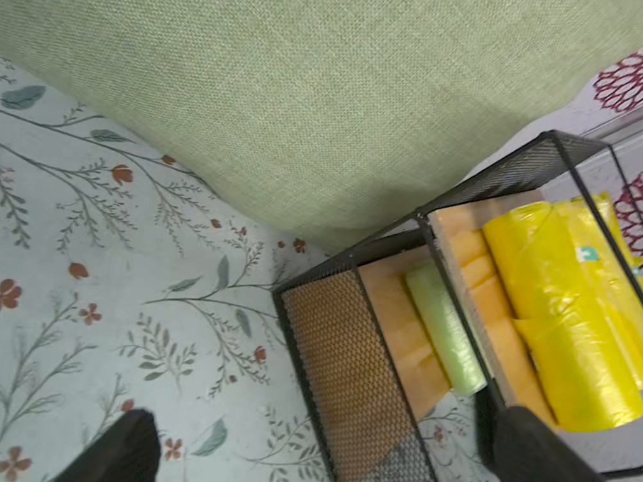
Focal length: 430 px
Prompt: If the yellow roll seen at (586, 376) tows the green roll seen at (433, 301) behind it, which way is the pair heading in the image, left or right?
Response: right

Prompt: Suppose a radar at the camera lens pinged once. Would the echo off the yellow roll seen at (586, 376) arrive before the echo off the green roll seen at (433, 301)?
Response: yes

Prompt: A robot reported the yellow roll seen at (586, 376) as the more distant object compared with the green roll seen at (433, 301). Was that report accurate?
Response: no

Prompt: If the picture were reflected across its vertical centre line, is the green roll seen at (433, 301) then to the right or left of the yellow roll seen at (586, 376)?
Response: right

